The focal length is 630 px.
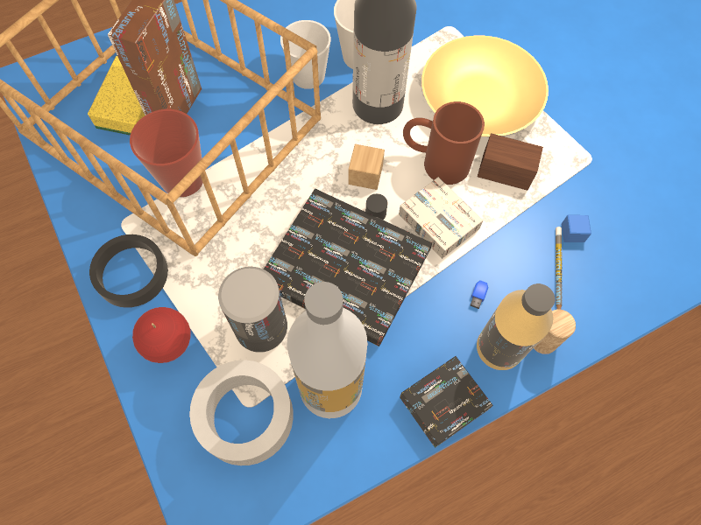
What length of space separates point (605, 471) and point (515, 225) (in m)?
1.007

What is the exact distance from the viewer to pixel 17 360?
168.0 cm

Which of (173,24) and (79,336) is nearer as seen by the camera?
(173,24)

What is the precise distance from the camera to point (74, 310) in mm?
1738

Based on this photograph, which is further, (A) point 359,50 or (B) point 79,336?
(B) point 79,336

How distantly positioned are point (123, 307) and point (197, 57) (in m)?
0.414

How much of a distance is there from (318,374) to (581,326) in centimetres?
39.6

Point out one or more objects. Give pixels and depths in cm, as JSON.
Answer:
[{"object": "block", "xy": [576, 228], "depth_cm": 82.9}, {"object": "bowl", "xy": [487, 81], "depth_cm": 95.3}]

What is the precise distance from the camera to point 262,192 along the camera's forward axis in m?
0.876

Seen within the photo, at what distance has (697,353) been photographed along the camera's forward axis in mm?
1706

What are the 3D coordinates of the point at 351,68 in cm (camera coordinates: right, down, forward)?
(0.2, -29.7, 96.9)

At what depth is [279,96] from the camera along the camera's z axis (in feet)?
3.072

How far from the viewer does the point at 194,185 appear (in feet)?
2.808

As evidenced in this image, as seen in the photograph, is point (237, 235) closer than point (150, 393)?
No

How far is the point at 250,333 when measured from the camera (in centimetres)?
71.0

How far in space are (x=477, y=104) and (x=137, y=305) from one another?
1.834ft

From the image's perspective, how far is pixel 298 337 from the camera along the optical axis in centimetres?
56.9

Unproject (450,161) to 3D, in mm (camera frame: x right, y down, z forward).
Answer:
(132, -133, 831)
